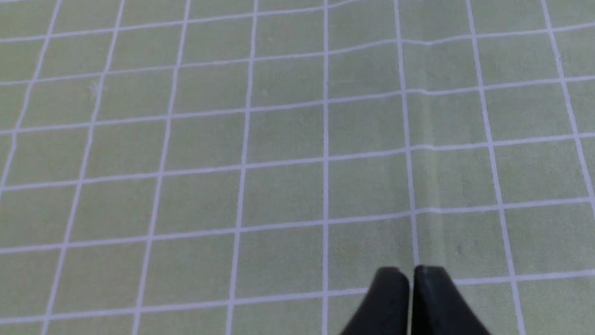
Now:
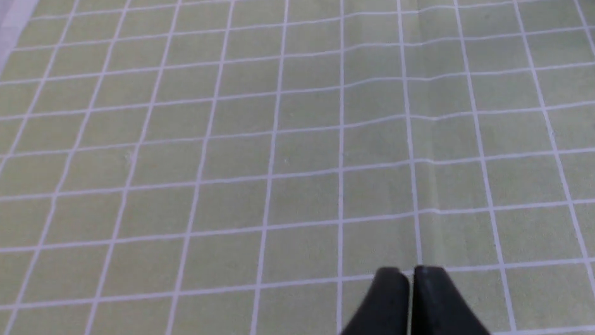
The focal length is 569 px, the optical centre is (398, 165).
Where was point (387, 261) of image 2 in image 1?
[376, 202]
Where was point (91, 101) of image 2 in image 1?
[50, 25]
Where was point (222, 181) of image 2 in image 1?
[196, 115]
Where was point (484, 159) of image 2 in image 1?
[483, 88]
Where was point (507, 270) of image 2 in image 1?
[506, 211]
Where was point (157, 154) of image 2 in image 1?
[124, 85]
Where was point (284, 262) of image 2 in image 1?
[266, 203]
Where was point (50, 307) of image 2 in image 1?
[15, 253]
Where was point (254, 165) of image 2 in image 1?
[230, 97]
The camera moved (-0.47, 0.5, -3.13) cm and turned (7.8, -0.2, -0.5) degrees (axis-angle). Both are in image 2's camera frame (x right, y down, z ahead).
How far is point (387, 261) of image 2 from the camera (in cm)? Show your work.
Same point in image 1: (376, 202)
Lens distortion: small
Corrected for the turn = (376, 202) rotated by (-7.8, 0.2, 0.5) degrees = (377, 281)
Parallax in y = 281 - 261 = 20 px
Pixels from centre = 281 - 165 = 116 px
Depth = (focal length × move down - pixels from centre × move ahead) / parallax = (569 × 0.5 - 116 × (-3.13)) / 20 = (284.5 - (-363.08)) / 20 = 647.58 / 20 = 32.4 cm
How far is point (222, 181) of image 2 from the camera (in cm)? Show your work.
Same point in image 1: (196, 115)
Lens distortion: small
Corrected for the turn = (196, 115) rotated by (-7.8, 0.2, 0.5) degrees = (199, 191)
Parallax in x = 199 - 222 = -23 px
Pixels from centre = 199 - 398 = -199 px
Depth = (focal length × move right - pixels from centre × move ahead) / parallax = (569 × (-0.47) - (-199) × (-3.13)) / (-23) = (-267.43 - 622.87) / (-23) = -890.3 / (-23) = 38.7 cm
